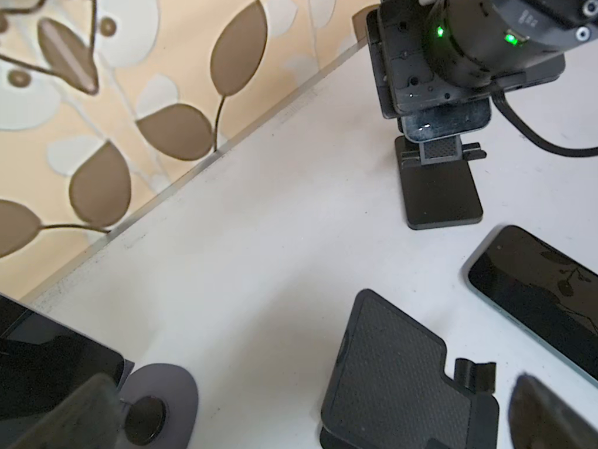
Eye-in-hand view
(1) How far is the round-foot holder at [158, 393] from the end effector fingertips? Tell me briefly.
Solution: Estimated at 29.7 centimeters.
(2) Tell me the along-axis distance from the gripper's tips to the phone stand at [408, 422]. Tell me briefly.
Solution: The phone stand at [408, 422]: 6.7 centimeters.
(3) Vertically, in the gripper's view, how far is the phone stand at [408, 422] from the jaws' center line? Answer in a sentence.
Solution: Move 11.3 centimeters down.
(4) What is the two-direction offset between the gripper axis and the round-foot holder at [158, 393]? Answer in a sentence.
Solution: Move the gripper 13.0 centimeters left and 21.5 centimeters down.
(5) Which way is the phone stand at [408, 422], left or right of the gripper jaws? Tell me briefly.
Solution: Easy: right.
